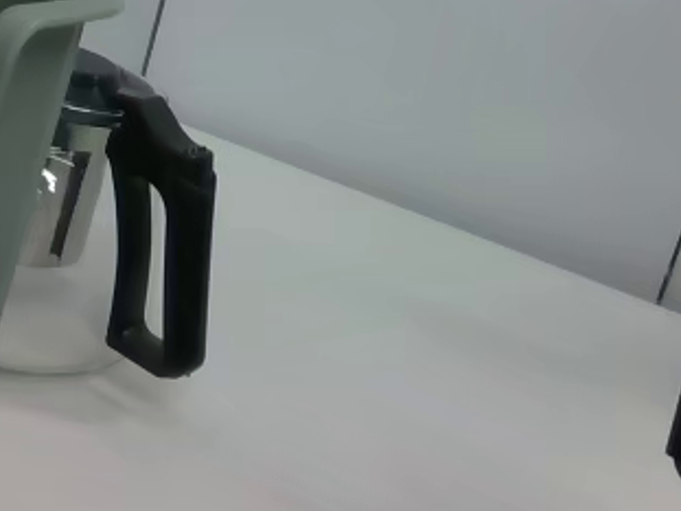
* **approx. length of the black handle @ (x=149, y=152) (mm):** 109
